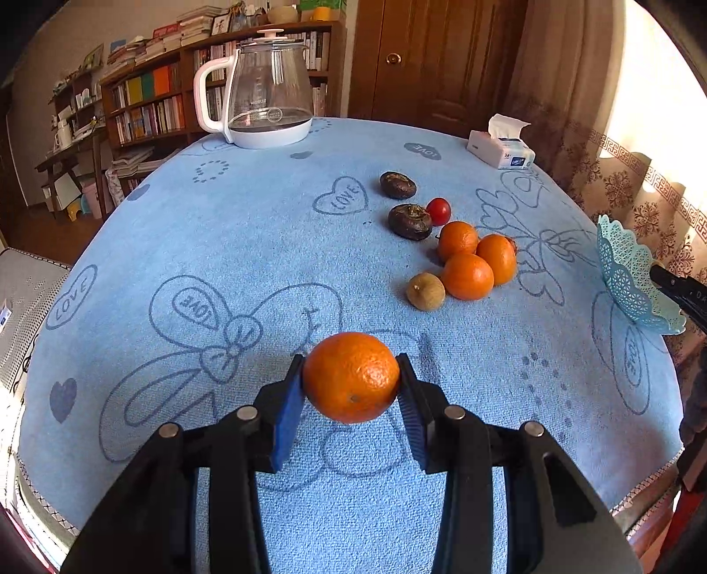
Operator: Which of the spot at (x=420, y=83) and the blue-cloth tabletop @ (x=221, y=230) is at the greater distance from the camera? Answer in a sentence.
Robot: Between the spot at (x=420, y=83) and the blue-cloth tabletop @ (x=221, y=230), the more distant from the lens is the spot at (x=420, y=83).
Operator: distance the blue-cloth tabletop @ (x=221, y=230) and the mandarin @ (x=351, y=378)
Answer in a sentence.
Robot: The real-world distance between the blue-cloth tabletop @ (x=221, y=230) and the mandarin @ (x=351, y=378) is approximately 8.0 inches.
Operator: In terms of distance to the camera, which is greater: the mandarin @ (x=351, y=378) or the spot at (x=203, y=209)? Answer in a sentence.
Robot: Of the mandarin @ (x=351, y=378) and the spot at (x=203, y=209), the one sitting further away is the spot at (x=203, y=209).
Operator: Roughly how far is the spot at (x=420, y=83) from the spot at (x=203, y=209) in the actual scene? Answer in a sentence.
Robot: The vector from the spot at (x=420, y=83) to the spot at (x=203, y=209) has a length of 53.7 inches.
